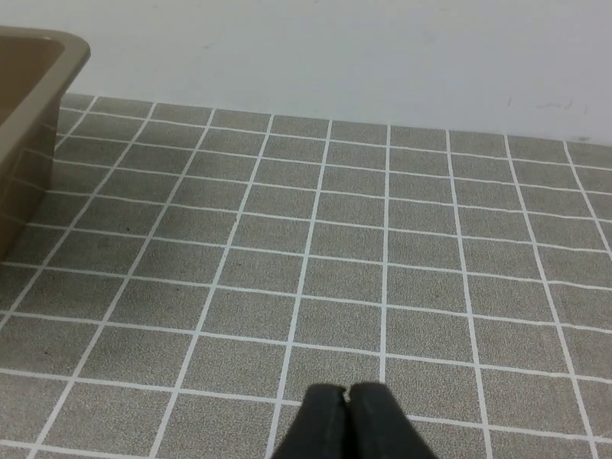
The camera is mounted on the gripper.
Query: Depth of pixel (465, 8) from the viewer (centimeters)?
Result: 52.7cm
Query: I want to know how far pixel (83, 80) is from the camera. Answer in centimeters.
Result: 59.2cm
Query: Where along the depth axis is pixel (370, 101), counting from the camera (centimeters)?
Result: 57.5cm
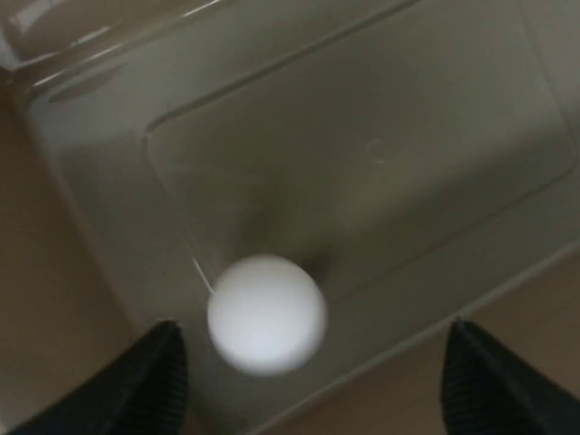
Query: Depth of pixel (152, 133) from the viewer (centimeters)?
Result: 21.6cm
Query: I want to know how far pixel (110, 373) is from the camera. Answer in centimeters.
Result: 9.1cm
Query: Where along the depth axis is pixel (341, 61), counting from the camera (centimeters)?
Result: 22.9cm
